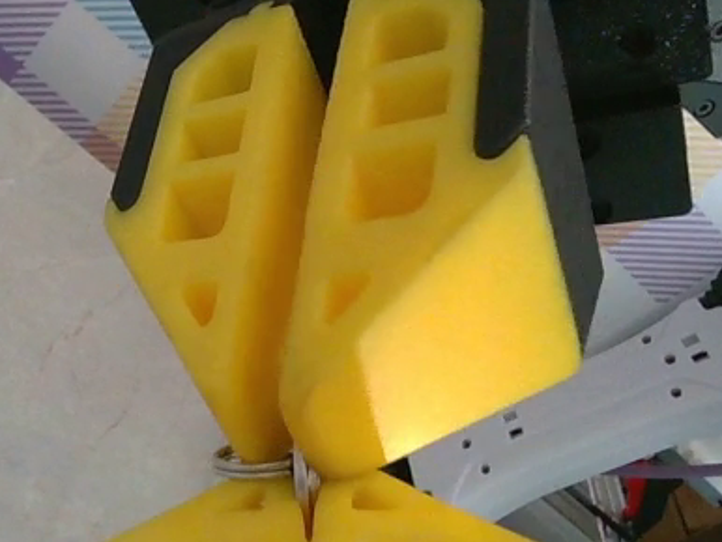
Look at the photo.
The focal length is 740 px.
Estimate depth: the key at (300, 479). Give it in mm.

83 millimetres

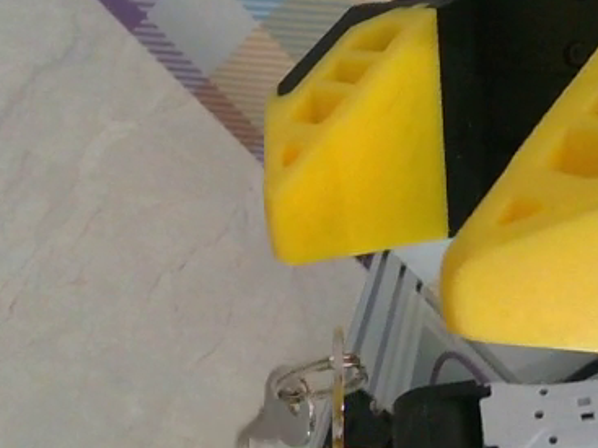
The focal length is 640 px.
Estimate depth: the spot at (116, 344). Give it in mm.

441 millimetres

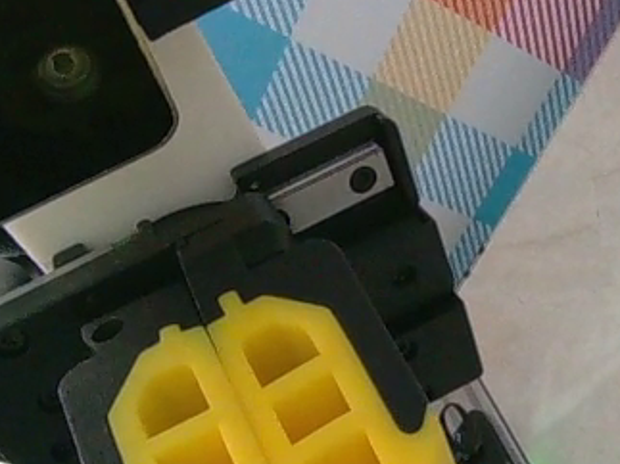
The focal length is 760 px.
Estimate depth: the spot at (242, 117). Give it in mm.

151 millimetres

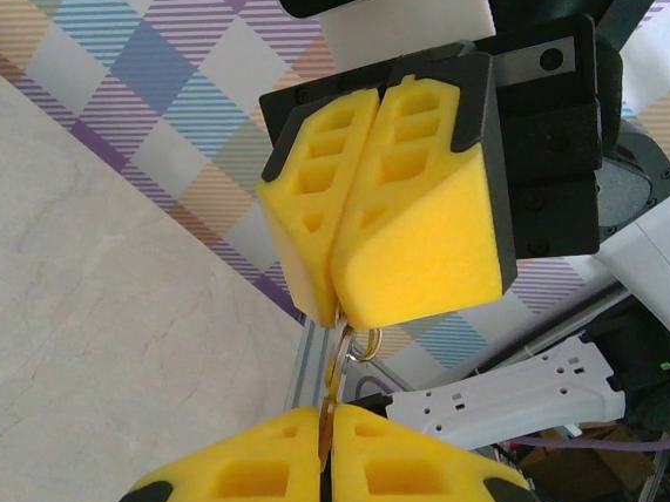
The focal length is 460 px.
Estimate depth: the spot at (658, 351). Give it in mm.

369 millimetres

